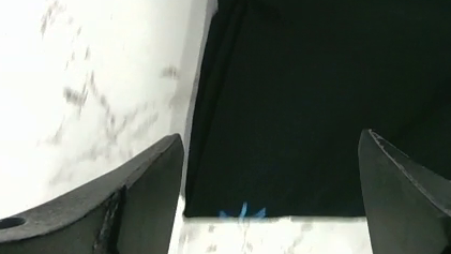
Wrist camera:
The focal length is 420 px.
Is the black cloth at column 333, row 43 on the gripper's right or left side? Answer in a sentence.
Relative to the gripper, the black cloth at column 333, row 43 is on the right.
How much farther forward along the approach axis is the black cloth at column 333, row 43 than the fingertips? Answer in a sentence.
The fingertips would draw level with the black cloth at column 333, row 43 after a forward move of 5.1 in.
